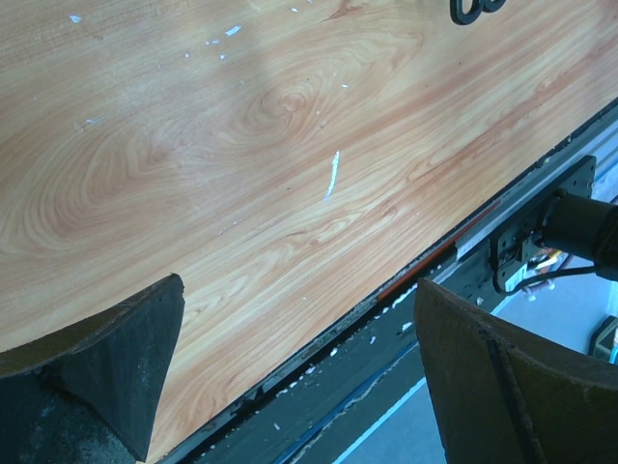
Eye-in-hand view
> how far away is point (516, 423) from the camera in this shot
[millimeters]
80 millimeters
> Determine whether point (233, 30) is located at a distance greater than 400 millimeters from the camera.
no
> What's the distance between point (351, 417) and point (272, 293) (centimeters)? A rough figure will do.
17 centimeters
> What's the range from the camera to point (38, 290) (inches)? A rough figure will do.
7 inches
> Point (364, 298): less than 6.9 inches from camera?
no
